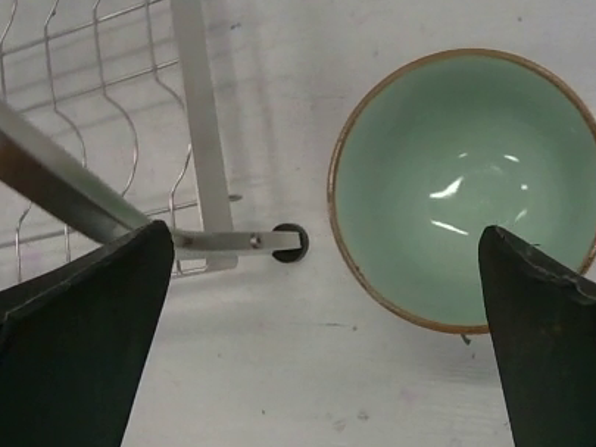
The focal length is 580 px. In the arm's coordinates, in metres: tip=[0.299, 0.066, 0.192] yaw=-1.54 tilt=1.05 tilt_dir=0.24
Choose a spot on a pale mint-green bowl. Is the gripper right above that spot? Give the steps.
Pale mint-green bowl: at (470, 141)
Going straight down, the gripper lands at: (435, 246)
Offset right in the image ≈ 0.020 m
Offset up in the image ≈ 0.051 m
Image right, in the arm's axes = (cos(yaw), sin(yaw)) = (cos(-1.54), sin(-1.54)) = (0.031, -1.000)
Image up, in the arm's axes = (-sin(yaw), cos(yaw)) = (1.000, 0.031)
Move = offset right × image right + offset up × image up = 0.020 × (0.031, -1.000) + 0.051 × (1.000, 0.031) = (0.052, -0.018) m
New position = tip + move = (0.299, 0.066) + (0.052, -0.018) = (0.351, 0.048) m
Length of the move = √(0.052² + (-0.018)²) = 0.055 m
Lined up (within 0.02 m)? 0.055 ≥ 0.02, so no
